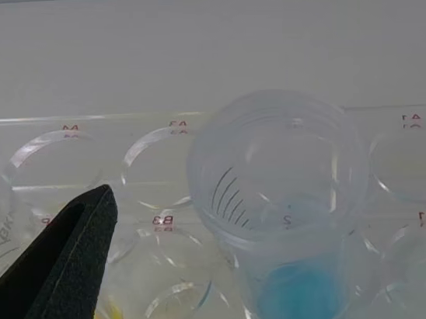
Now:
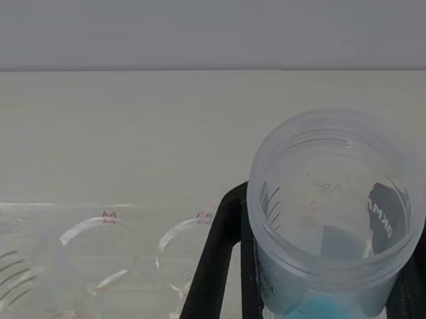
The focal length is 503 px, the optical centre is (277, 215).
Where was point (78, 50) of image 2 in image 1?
out of view
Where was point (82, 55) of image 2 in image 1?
out of view
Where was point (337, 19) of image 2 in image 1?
out of view
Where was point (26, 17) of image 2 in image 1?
out of view
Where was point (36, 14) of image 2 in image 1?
out of view
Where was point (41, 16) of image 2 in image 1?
out of view
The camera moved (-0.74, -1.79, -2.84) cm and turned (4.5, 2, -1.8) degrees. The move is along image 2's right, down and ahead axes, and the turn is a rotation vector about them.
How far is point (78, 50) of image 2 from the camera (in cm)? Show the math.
Match in image 1: out of view, so can't triangulate
Depth by eye ≈ 35.3 cm
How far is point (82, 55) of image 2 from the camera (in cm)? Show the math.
Match in image 1: out of view, so can't triangulate
Depth by eye ≈ 35.5 cm
